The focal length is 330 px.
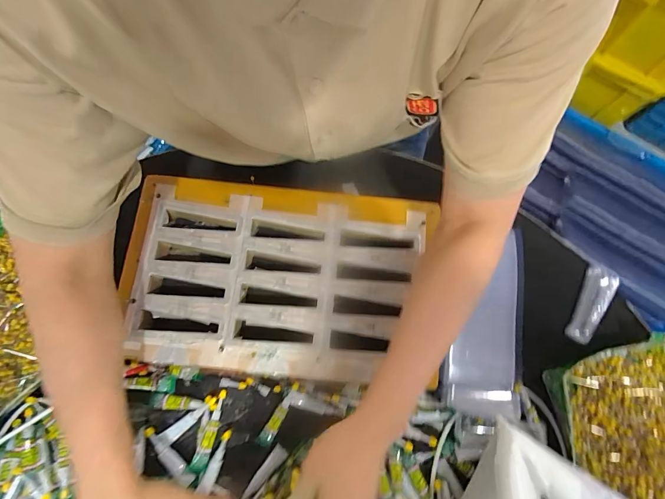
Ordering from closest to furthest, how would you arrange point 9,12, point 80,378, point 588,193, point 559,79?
point 9,12 < point 559,79 < point 80,378 < point 588,193

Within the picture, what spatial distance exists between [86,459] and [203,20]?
1.157 ft

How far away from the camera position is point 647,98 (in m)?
0.595

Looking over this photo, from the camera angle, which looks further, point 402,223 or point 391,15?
point 402,223

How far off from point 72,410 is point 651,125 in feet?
3.322

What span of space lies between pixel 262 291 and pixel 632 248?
26.36 inches

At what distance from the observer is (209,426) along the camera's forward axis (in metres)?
0.376

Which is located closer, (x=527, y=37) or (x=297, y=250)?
(x=527, y=37)

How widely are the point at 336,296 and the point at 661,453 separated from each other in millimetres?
406

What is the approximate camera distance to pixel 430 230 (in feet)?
1.370

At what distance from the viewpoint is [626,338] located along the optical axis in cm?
41.9

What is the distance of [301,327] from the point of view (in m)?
0.386

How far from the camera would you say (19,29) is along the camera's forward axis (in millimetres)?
177

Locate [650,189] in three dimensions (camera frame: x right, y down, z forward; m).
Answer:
(0.620, -0.117, 0.645)

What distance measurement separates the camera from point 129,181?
0.289 metres

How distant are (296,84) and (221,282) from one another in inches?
9.76

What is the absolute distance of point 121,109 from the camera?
0.234m

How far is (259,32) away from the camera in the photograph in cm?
20.0

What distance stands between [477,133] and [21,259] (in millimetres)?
372

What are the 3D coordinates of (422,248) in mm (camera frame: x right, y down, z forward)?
(112, -1, 409)

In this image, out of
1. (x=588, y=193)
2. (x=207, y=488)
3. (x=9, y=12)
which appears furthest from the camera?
(x=588, y=193)

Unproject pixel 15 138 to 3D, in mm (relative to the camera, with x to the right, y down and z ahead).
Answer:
(-204, -71, 212)

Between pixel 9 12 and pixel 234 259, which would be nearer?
pixel 9 12
